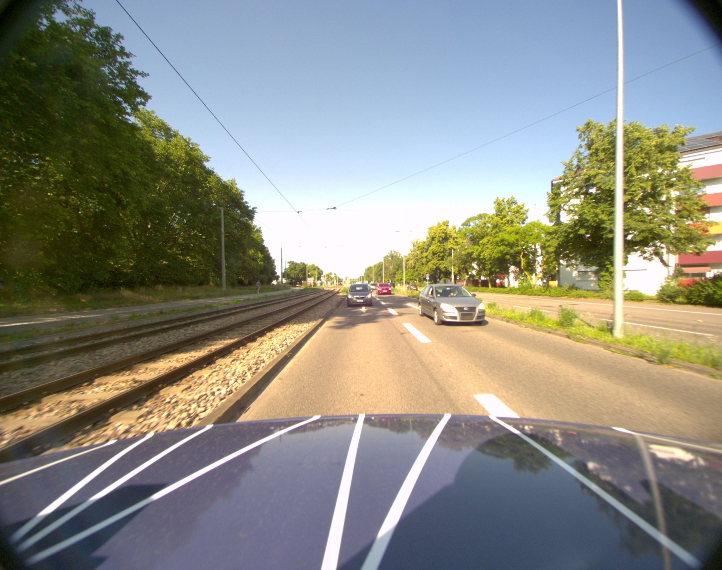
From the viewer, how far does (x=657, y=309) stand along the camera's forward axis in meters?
12.7

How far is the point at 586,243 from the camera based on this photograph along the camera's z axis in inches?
776

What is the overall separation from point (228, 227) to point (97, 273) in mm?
13506

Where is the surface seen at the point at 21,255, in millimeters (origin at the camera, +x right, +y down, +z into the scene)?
(-17330, -1616, 12890)

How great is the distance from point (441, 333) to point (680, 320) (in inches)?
410

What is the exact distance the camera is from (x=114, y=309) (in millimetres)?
13469

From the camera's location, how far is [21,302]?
543 inches

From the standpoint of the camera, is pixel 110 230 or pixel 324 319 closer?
pixel 324 319

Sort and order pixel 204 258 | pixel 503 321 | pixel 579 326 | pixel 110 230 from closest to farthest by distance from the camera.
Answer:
1. pixel 579 326
2. pixel 503 321
3. pixel 110 230
4. pixel 204 258

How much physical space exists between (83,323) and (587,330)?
16.5m

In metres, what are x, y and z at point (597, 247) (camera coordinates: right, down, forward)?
(17.84, -3.03, 19.20)

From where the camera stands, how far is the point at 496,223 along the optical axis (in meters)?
32.0

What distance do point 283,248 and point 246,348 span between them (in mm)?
55093

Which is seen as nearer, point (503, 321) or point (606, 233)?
point (503, 321)

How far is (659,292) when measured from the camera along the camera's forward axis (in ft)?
53.5

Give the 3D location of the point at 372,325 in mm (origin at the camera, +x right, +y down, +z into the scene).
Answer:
(401, 1447, 9797)

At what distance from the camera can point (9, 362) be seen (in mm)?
5294

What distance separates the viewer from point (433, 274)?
69.0 meters

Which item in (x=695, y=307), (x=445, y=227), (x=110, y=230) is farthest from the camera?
(x=445, y=227)

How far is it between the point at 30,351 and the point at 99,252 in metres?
20.5

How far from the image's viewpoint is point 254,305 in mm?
17877

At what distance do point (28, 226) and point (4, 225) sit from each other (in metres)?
1.27
